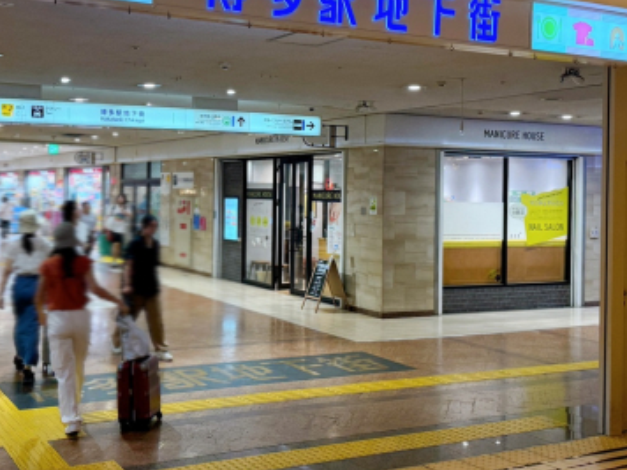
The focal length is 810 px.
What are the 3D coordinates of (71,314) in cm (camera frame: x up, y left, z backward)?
(-58, 177, -581)

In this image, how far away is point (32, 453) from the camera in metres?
5.51

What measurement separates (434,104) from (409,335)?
318 centimetres

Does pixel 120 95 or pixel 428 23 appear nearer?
pixel 428 23

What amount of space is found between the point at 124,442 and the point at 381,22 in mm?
3522

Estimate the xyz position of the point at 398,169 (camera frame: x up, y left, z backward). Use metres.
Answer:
(1.01, -1.30, -12.63)

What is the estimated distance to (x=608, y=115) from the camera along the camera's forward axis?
21.7 feet

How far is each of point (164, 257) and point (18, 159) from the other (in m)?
12.3

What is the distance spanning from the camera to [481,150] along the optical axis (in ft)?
44.1

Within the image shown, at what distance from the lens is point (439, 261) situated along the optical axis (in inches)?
519

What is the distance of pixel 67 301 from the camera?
19.0 feet

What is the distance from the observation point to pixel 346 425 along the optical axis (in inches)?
261

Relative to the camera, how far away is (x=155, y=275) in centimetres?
719

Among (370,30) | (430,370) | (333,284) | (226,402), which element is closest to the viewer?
(370,30)

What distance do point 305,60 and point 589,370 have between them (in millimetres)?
4665

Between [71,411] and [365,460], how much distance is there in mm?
2142

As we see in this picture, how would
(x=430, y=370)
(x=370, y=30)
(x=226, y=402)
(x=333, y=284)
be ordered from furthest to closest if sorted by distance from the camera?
(x=333, y=284) > (x=430, y=370) > (x=226, y=402) > (x=370, y=30)

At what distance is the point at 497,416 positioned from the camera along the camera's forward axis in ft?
23.3

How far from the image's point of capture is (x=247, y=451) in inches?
230

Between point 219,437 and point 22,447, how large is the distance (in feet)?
4.69

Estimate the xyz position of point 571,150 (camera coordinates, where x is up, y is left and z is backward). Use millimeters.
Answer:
(1476, -4407, -14379)

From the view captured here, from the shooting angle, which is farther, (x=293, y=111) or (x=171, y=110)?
(x=293, y=111)

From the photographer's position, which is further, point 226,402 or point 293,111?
point 293,111
